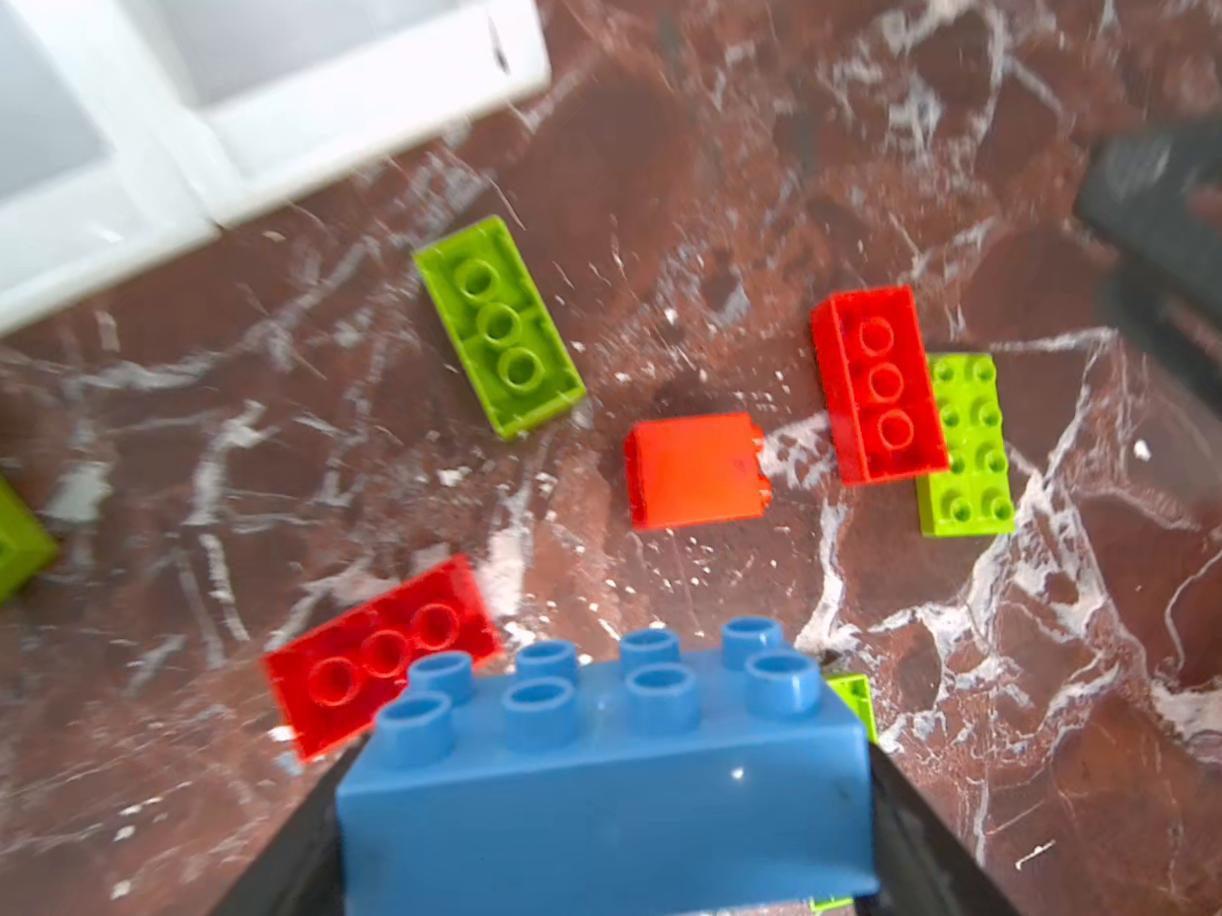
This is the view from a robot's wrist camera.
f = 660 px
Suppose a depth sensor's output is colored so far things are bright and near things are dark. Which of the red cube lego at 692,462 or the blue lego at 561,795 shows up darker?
The blue lego.
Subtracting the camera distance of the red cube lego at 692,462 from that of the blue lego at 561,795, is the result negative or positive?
Negative.
